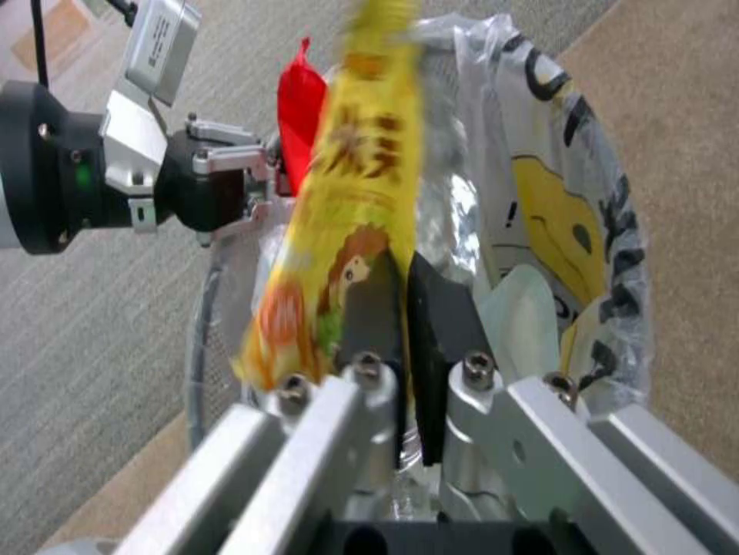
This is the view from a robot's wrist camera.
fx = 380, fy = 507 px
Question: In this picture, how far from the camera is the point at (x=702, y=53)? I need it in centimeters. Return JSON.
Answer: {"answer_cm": 48.5}

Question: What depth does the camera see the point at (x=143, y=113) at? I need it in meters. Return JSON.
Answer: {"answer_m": 0.186}

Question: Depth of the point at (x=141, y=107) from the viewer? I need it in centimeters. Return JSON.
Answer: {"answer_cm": 18.6}

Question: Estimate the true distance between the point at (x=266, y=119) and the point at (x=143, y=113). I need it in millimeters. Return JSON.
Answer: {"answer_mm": 707}

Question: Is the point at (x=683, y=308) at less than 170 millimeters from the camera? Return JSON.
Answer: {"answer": false}

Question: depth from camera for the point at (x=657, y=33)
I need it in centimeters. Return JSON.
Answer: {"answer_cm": 52.9}

